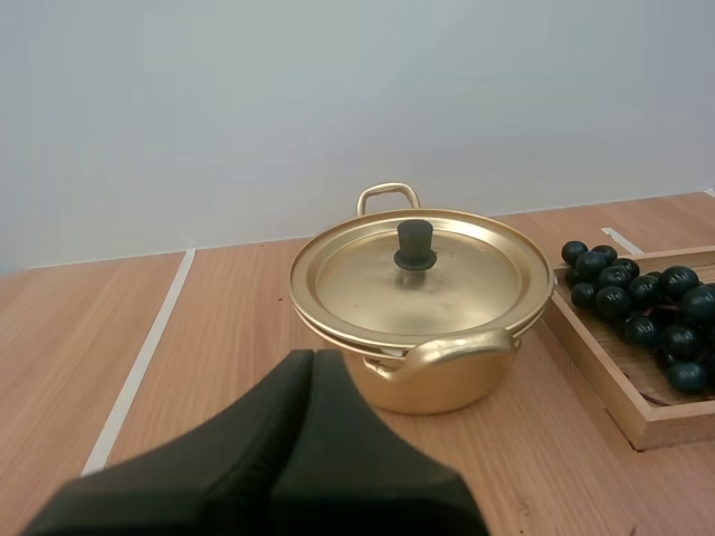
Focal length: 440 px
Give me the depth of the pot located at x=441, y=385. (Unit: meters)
Approximately 0.244 m
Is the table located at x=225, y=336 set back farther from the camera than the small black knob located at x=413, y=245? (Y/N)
Y
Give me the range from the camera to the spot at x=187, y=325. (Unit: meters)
Approximately 0.374 m
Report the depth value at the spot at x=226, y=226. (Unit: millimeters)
Approximately 483 mm
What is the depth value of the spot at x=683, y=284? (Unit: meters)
Approximately 0.265 m
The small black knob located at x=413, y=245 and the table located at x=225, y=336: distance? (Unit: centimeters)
Approximately 18.2 cm
